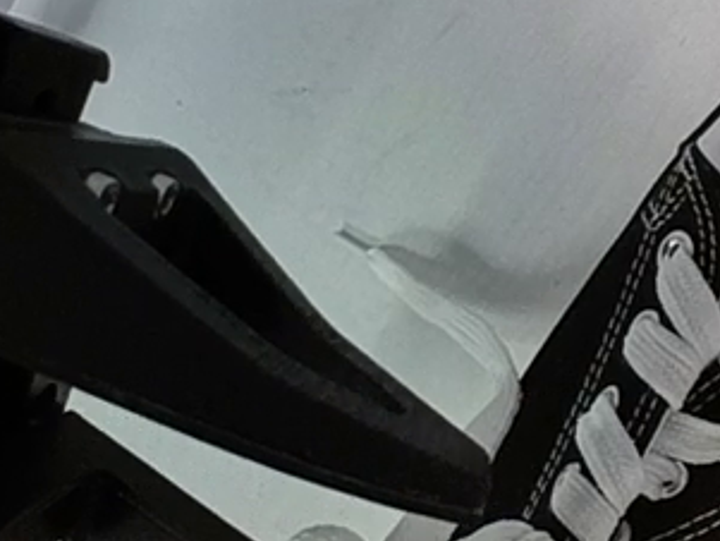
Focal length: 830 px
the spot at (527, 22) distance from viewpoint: 23.9 cm.
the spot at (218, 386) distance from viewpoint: 9.4 cm.
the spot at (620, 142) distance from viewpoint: 21.2 cm.
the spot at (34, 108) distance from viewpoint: 12.6 cm.
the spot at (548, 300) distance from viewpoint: 21.8 cm.
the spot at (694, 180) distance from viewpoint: 15.5 cm.
